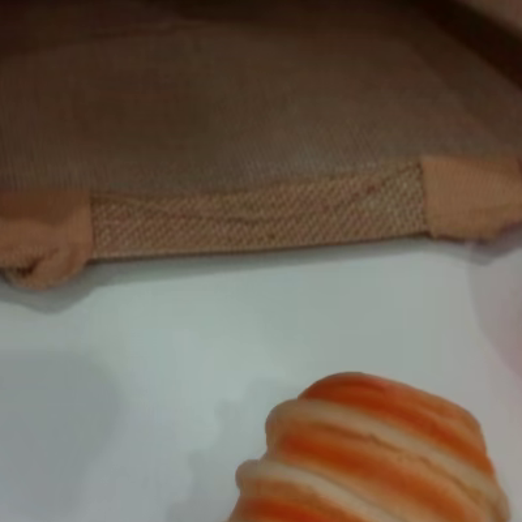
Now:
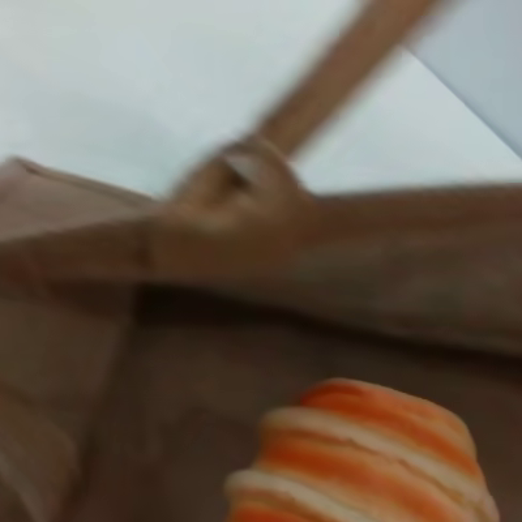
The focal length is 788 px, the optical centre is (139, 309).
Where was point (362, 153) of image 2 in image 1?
out of view
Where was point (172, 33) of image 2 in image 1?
out of view
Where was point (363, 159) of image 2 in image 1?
out of view
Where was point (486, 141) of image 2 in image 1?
out of view
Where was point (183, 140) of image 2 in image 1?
out of view
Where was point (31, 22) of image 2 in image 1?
out of view
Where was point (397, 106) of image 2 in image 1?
out of view
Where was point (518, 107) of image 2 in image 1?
out of view
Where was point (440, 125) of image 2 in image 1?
out of view
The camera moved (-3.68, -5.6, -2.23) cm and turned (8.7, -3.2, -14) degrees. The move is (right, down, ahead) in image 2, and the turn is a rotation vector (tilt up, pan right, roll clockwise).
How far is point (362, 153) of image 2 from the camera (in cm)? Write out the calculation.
Match in image 1: out of view, so can't triangulate
Estimated depth ~ 45.8 cm
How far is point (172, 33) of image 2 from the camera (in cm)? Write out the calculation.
Match in image 1: out of view, so can't triangulate
Estimated depth ~ 54.0 cm
